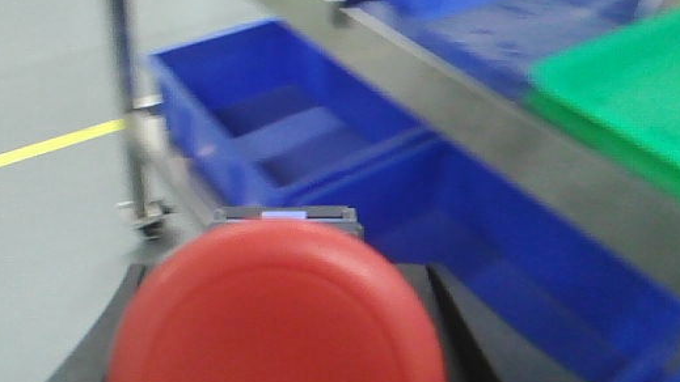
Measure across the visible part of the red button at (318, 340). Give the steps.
Actual size ≈ 4.0 cm
Endpoints: (115, 340), (438, 340)
Size in the image = 438 − 115 = 323 px
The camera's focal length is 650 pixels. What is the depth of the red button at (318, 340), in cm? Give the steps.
Depth = focal length × actual size ÷ size in the image = 650 × 4.0 ÷ 323 = 8.0 cm
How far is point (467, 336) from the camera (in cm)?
9.7
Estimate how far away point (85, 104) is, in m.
2.09
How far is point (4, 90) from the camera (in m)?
2.14
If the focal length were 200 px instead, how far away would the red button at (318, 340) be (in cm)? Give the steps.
Depth = focal length × actual size ÷ size in the image = 200 × 4.0 ÷ 323 = 2.5 cm
